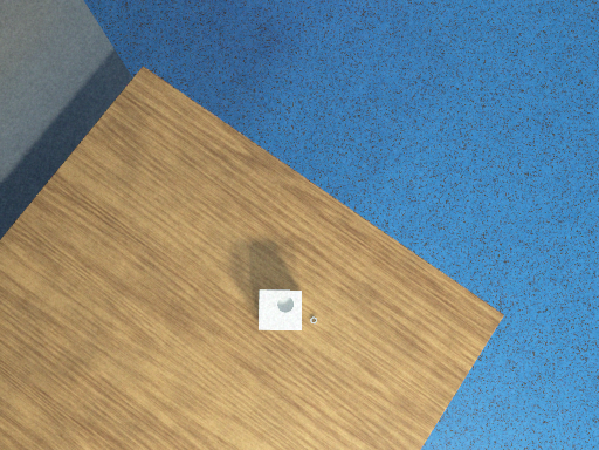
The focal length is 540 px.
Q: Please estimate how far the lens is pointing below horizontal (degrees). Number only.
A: 80
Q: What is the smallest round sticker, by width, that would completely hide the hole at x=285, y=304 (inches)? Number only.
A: 0.9
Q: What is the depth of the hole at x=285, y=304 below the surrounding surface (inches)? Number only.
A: 0.4
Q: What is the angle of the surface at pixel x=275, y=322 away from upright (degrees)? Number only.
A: 90
